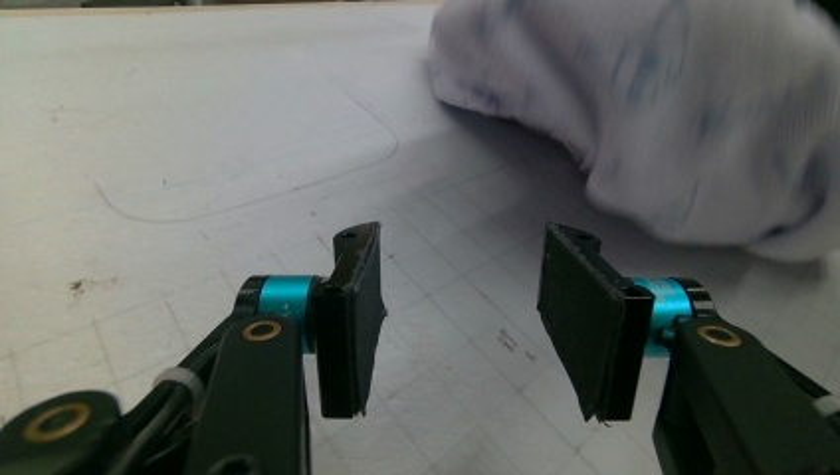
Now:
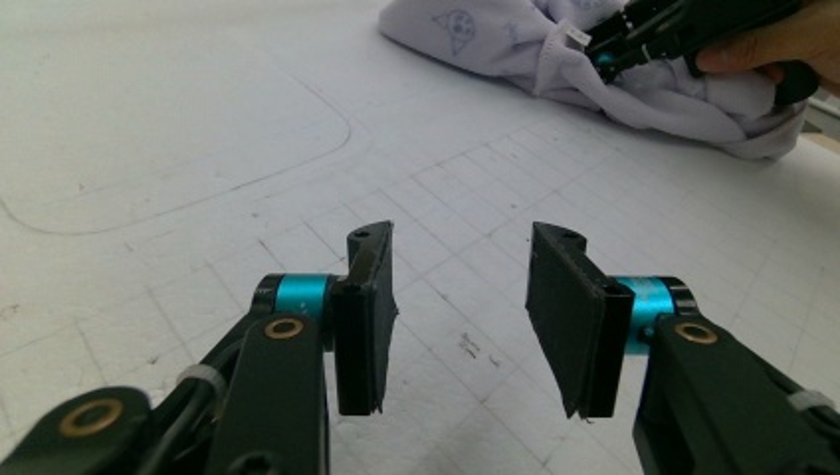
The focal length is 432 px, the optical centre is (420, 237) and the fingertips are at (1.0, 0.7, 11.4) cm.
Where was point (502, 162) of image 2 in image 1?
[538, 177]
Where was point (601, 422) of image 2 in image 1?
[619, 425]
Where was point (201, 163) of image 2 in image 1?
[265, 166]
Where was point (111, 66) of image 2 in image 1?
[187, 79]
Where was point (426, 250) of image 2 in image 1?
[468, 252]
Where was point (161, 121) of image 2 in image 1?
[230, 128]
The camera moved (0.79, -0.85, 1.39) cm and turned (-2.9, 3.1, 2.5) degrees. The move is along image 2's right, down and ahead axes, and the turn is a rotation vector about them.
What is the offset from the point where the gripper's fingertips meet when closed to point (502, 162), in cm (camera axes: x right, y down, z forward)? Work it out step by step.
Same point in image 1: (538, 177)
Lens distortion: small
With the camera's turn undone = (538, 177) rotated by (2.9, -3.1, -2.5) degrees = (511, 151)
Disparity in y = 151 − 162 = -11 px
Pixels from centre = 151 − 237 = -86 px
Depth = (focal length × move down − pixels from centre × move ahead) ÷ disparity = (432 × (-0.85) − (-86) × 1.39) ÷ (-11) = (-367.2 − (-119.54)) ÷ (-11) = -247.66 ÷ (-11) = 22.5 cm
Right of the camera = (x − centre x) × depth ÷ focal length = (502 − 420) × 22.5 ÷ 432 = 4.3 cm
Down from the camera = (y − centre y) × depth ÷ focal length = (162 − 237) × 22.5 ÷ 432 = -3.9 cm
From the fingertips = (right, down, depth) − fingertips = (4.3, -3.9, 22.5) − (1.0, 0.7, 11.4) = (3.3, -4.6, 11.1) cm
If I closed now, would that point be between the fingertips? no
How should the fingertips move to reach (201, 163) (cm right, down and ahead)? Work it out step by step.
Same point in image 1: (265, 166)
Lens distortion: small
With the camera's turn undone = (265, 166) rotated by (2.9, -3.1, -2.5) degrees = (233, 149)
Disparity in x = 233 − 201 = 32 px
Pixels from centre = 233 − 420 = -187 px
Depth = (focal length × move right − pixels from centre × move ahead) ÷ disparity = (432 × 0.79 − (-187) × 1.39) ÷ 32 = (341.28 − (-259.93)) ÷ 32 = 601.21 ÷ 32 = 18.8 cm
Right of the camera = (x − centre x) × depth ÷ focal length = (201 − 420) × 18.8 ÷ 432 = -9.5 cm
Down from the camera = (y − centre y) × depth ÷ focal length = (163 − 237) × 18.8 ÷ 432 = -3.2 cm
From the fingertips = (right, down, depth) − fingertips = (-9.5, -3.2, 18.8) − (1.0, 0.7, 11.4) = (-10.5, -3.9, 7.4) cm
If I closed now, would that point be between the fingertips? no
